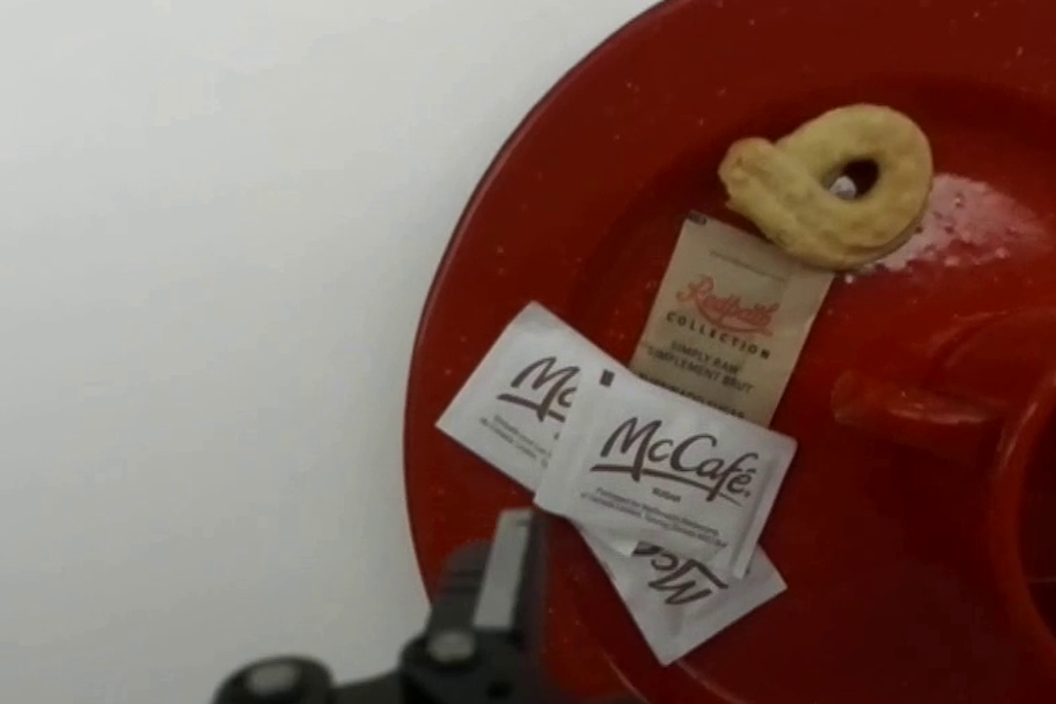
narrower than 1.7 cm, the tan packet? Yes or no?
No
